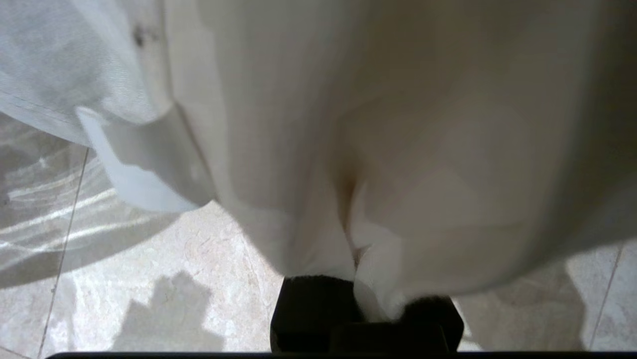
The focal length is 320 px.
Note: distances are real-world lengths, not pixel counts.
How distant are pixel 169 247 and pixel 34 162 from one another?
24.0 centimetres

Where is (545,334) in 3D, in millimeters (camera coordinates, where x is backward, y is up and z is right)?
(-355, -175, 258)

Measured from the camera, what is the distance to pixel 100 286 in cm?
44.1

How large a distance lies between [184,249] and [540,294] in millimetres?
434

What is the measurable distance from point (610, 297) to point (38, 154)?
0.749m

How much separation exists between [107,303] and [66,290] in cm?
6.6

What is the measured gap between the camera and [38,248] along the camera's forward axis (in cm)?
45.6

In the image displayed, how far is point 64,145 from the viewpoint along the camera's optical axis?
0.450 m

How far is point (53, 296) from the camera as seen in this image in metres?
0.452

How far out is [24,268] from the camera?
45.9 cm

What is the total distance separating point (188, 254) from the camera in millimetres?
422

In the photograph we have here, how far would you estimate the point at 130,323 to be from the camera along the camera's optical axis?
434 mm

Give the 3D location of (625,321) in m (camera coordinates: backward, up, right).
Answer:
(-0.344, -0.155, 0.338)

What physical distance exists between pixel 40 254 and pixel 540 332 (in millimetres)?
660

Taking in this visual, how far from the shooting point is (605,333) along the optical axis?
346 millimetres

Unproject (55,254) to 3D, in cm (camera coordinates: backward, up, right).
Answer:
(-45.1, -10.6, -36.9)

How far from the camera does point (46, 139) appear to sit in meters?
0.454

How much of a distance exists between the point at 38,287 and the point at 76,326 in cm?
8.1
